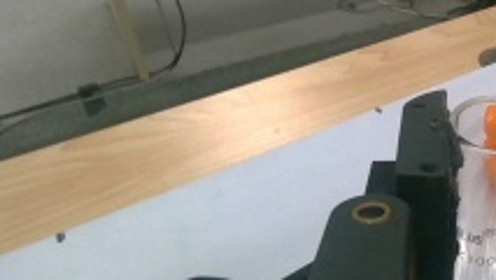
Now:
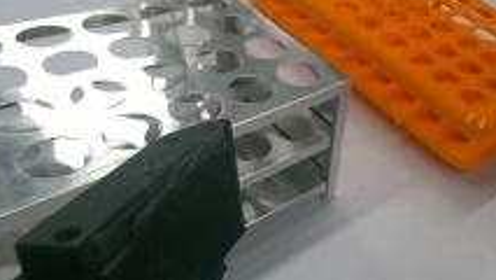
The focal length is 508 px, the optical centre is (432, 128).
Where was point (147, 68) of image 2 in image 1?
out of view
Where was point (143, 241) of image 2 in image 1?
on the gripper
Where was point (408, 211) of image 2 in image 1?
out of view
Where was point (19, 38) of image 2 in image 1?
out of view
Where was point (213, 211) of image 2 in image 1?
on the gripper
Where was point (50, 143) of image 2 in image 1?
out of view
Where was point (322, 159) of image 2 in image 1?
out of view
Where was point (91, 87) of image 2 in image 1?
out of view
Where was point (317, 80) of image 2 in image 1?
out of view
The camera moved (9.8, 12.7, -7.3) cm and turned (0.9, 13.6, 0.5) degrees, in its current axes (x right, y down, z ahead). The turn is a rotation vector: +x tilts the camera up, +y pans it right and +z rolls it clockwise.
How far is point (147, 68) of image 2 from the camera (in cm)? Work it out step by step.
Same point in image 1: out of view, so can't triangulate
Depth by eye ≈ 19.9 cm
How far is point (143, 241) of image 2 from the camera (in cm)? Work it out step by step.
Same point in image 1: it moves with the camera, so can't triangulate
Depth by eye ≈ 6.3 cm
